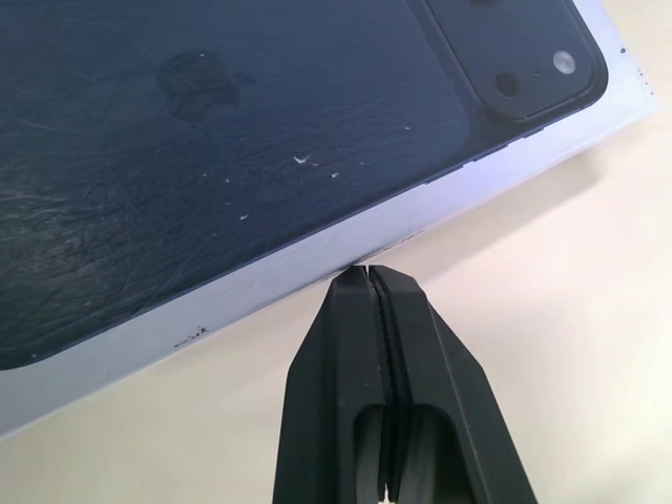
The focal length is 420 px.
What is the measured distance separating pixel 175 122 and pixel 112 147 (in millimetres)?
14

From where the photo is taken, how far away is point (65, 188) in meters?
0.082

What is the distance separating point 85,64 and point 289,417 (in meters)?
0.081

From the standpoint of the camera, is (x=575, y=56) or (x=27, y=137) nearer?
(x=27, y=137)

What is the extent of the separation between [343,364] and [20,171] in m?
0.074

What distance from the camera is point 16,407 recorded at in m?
0.078

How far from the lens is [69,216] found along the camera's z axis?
0.268ft

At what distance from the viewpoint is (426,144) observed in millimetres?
101

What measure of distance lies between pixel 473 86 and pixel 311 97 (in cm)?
4.3

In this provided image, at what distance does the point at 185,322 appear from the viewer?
0.082 m

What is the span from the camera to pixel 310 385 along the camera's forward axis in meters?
0.064

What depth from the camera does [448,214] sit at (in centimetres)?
9.8

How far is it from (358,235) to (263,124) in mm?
33

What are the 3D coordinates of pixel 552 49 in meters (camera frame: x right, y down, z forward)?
(0.061, -0.055, 0.112)

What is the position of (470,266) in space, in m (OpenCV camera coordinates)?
(0.048, 0.005, 0.142)

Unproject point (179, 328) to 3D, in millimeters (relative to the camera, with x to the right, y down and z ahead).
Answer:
(-30, 15, 82)

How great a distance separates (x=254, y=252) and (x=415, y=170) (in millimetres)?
43

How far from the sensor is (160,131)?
0.284ft

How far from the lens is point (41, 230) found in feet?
0.265
